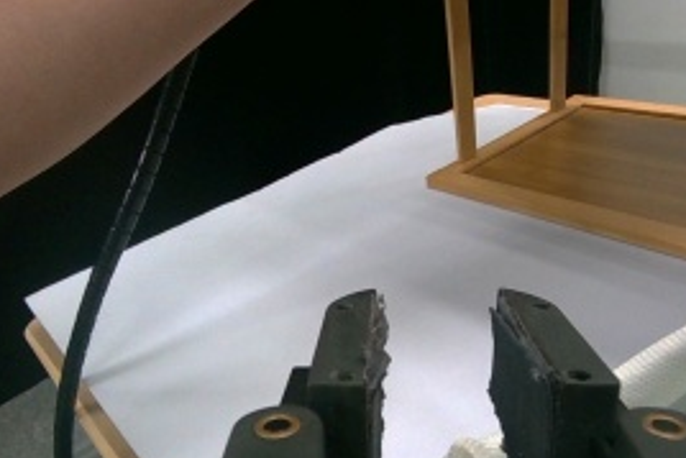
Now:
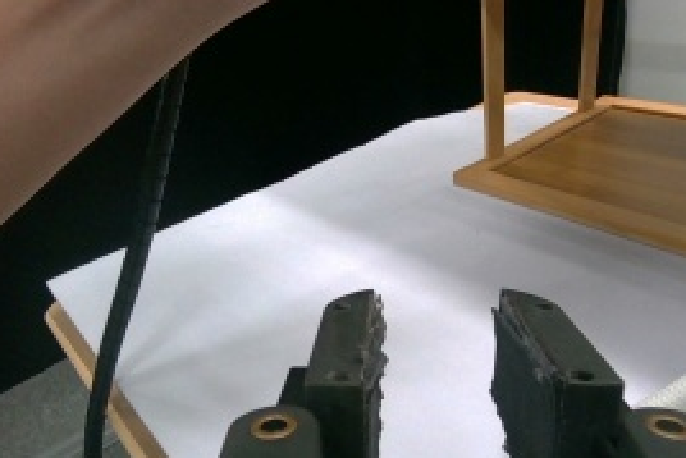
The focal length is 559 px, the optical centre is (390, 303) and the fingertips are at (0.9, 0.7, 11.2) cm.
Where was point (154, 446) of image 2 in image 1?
[131, 454]
